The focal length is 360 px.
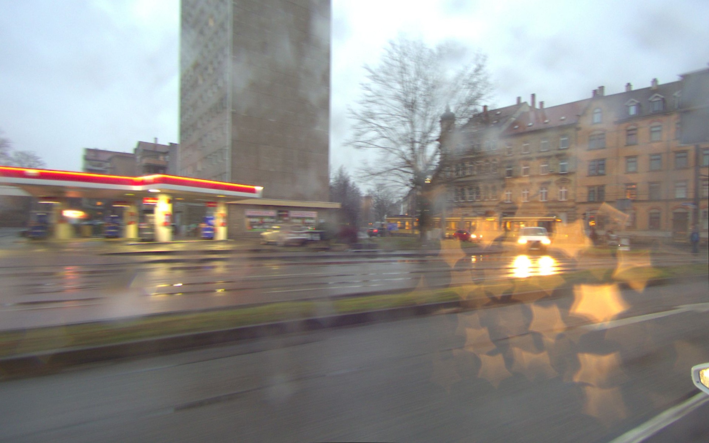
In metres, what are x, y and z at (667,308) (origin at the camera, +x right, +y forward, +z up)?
(5.56, 6.51, -1.45)

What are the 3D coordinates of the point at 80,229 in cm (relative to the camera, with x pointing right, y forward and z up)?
(-2709, 3556, -52)

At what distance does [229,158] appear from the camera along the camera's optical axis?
38.7m

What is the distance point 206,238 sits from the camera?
2960 cm

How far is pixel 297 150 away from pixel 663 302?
3992 centimetres

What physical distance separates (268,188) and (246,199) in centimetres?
314

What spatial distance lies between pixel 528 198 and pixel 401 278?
5196cm

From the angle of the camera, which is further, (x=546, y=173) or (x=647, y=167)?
(x=546, y=173)

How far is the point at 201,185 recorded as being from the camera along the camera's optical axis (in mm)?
25741

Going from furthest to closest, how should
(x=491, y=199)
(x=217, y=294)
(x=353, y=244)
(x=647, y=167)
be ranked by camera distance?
(x=491, y=199), (x=647, y=167), (x=217, y=294), (x=353, y=244)

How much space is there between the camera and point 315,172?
148 ft

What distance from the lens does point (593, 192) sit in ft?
161

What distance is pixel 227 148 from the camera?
38.6 meters

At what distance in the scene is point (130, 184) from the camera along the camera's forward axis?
81.3 feet

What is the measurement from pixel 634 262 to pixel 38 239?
35.8 m

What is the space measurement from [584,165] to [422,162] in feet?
110

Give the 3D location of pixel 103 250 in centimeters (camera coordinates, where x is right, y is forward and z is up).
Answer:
(-1254, 1795, -124)

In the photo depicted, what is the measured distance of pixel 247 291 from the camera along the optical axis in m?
29.2

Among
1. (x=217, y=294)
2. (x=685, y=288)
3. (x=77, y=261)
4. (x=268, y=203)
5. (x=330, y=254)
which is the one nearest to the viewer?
(x=685, y=288)

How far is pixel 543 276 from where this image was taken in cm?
878

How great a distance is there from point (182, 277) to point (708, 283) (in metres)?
14.1

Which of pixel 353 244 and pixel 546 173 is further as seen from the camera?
pixel 546 173

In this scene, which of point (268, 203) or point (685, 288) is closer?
point (685, 288)
